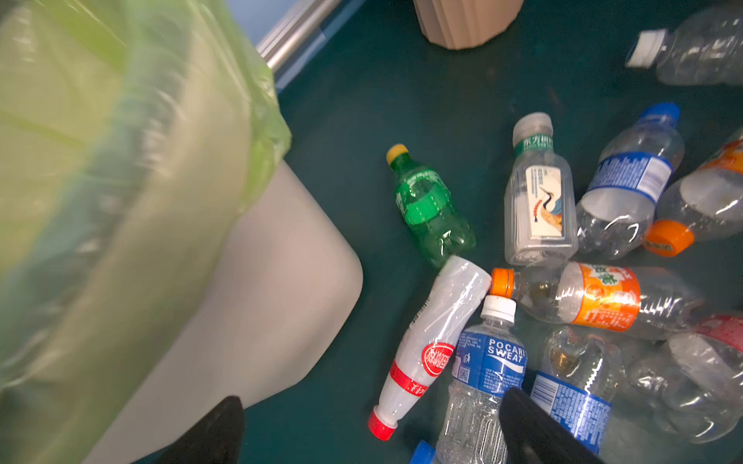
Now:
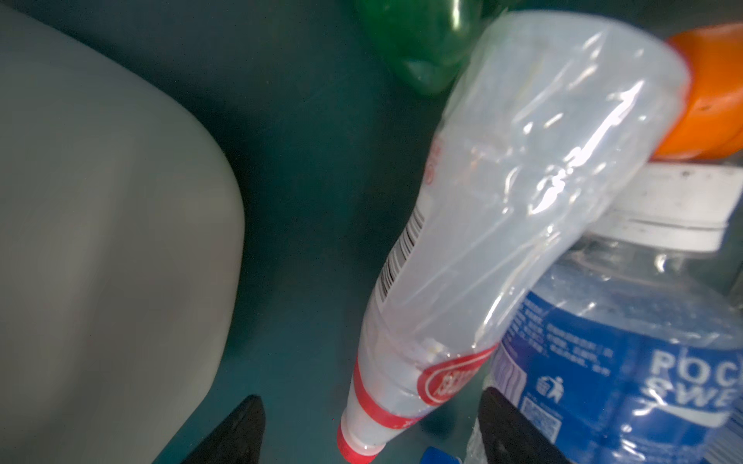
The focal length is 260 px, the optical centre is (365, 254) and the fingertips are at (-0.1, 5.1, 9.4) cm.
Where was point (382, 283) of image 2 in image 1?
[413, 320]
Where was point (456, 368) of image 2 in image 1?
[435, 347]
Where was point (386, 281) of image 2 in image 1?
[414, 318]
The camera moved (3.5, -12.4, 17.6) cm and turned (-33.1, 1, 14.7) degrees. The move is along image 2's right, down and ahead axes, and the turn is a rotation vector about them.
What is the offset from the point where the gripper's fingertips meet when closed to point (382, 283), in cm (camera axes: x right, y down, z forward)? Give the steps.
Same point in image 1: (413, 320)
Lens distortion: small, but non-square pixels can throw off triangulation
Depth by eye ~ 9.6 cm
Right of the camera = (x - centre x) * depth / focal length = (382 - 365) * 9.6 / 260 = 0.6 cm
Down from the camera = (y - centre y) * depth / focal length = (283 - 254) * 9.6 / 260 = 1.1 cm
From the fingertips = (right, down, depth) - fingertips = (0.6, 1.1, 9.6) - (-0.1, 5.1, 9.4) = (0.7, -4.0, 0.2) cm
Would the fingertips close on that exact spot? no
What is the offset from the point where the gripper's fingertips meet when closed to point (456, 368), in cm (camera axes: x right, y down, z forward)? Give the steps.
Same point in image 1: (435, 347)
Lens distortion: small
Without the rotation = (435, 347) rotated by (33.1, -1, -14.7) degrees = (431, 173)
Parallax in y = 173 - 368 = -195 px
Pixels from centre = 173 - 254 = -81 px
Depth = (focal length * move down - pixels from centre * move ahead) / parallax = (260 * (-12.4) - (-81) * 17.6) / (-195) = (-3224 - (-1425.6)) / (-195) = -1798.4 / (-195) = 9.2 cm
Right of the camera ~ 3.2 cm
Down from the camera ~ 3.7 cm
From the fingertips = (right, down, depth) - fingertips = (3.2, 3.7, 9.2) - (-0.1, 5.1, 9.4) = (3.3, -1.4, -0.2) cm
Would the fingertips close on that exact spot? maybe
